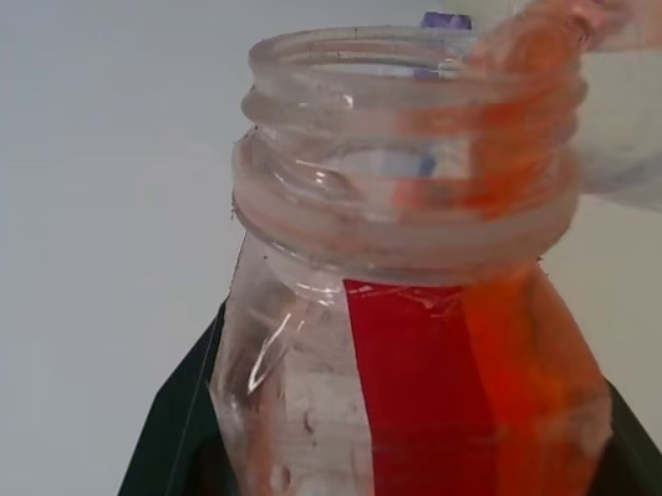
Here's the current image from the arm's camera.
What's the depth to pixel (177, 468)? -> 2.3 inches
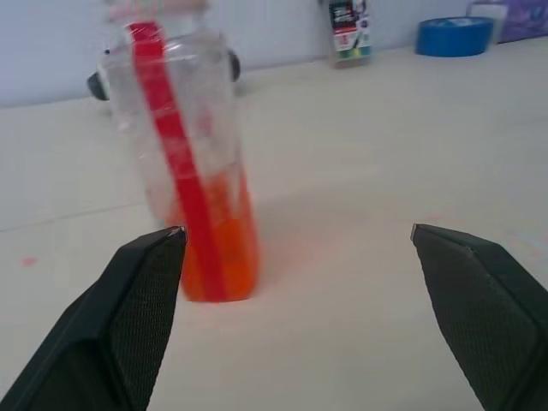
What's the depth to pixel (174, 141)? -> 5.4 inches
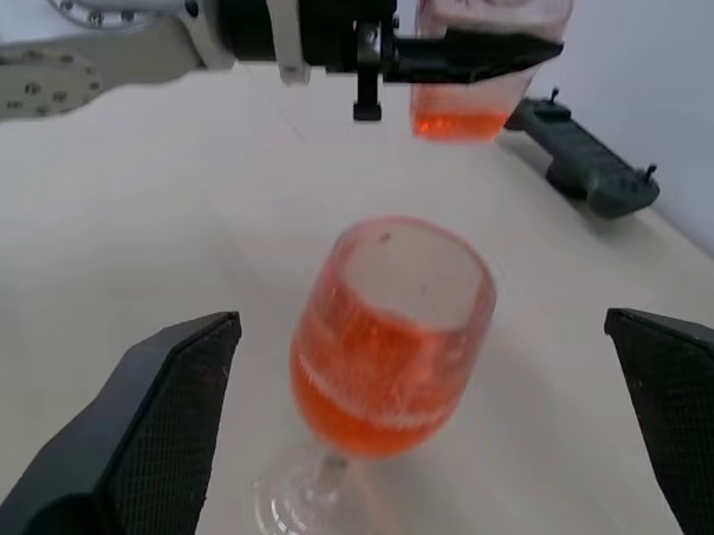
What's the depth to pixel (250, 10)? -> 8.4 inches
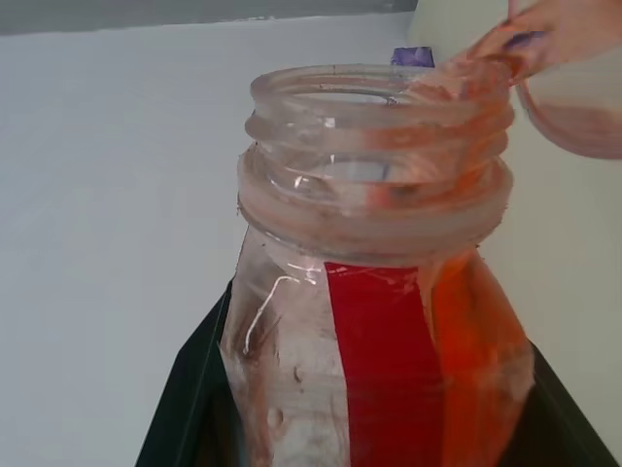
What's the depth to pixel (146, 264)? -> 20.7 inches
